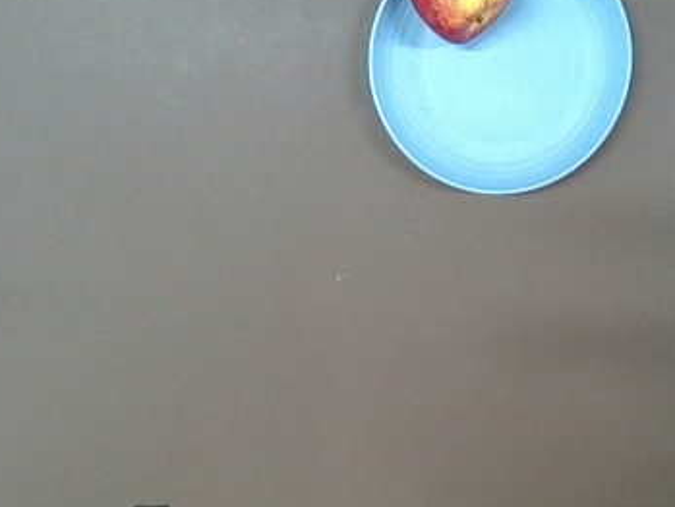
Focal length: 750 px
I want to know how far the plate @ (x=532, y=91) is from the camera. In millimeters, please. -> 577 mm
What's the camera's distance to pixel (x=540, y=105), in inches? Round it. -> 23 in
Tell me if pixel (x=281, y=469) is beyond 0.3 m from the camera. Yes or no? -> yes
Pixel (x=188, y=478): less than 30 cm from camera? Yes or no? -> no
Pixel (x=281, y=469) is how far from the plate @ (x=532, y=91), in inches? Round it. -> 16 in
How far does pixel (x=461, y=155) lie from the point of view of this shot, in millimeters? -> 593 mm
